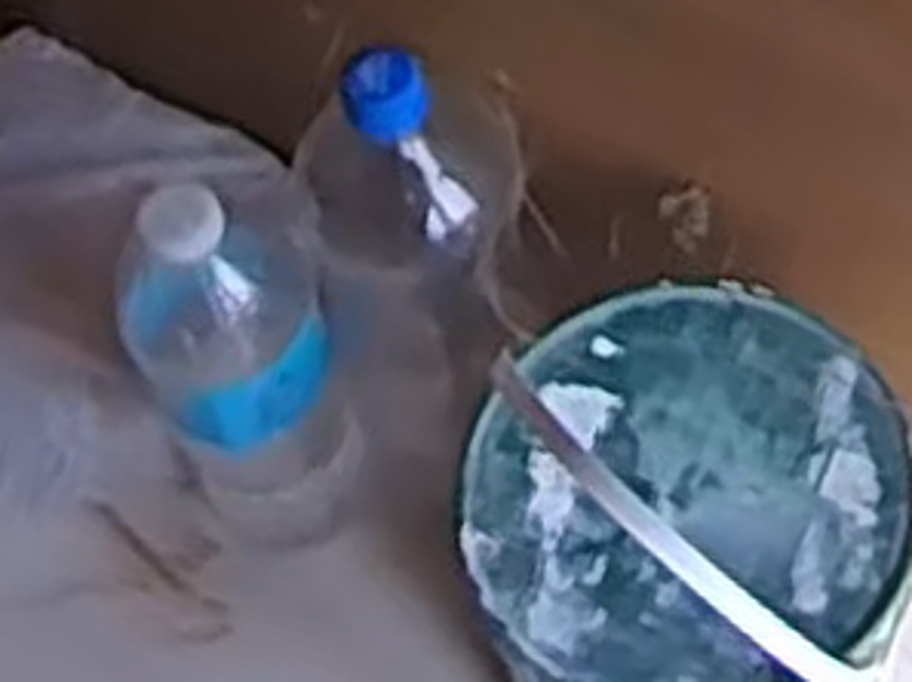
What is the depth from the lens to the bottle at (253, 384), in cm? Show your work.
Edge pixels: (187, 180), (278, 544)
Physical size parallel to the image plane ~ 15.9 cm
Size in pixels = sqrt((278 - 187)**2 + (544 - 180)**2) = 375 px
Focal length ~ 2030 px
Depth = focal length * physical size / size in pixels = 2030 * 15.9 / 375 = 86.1 cm
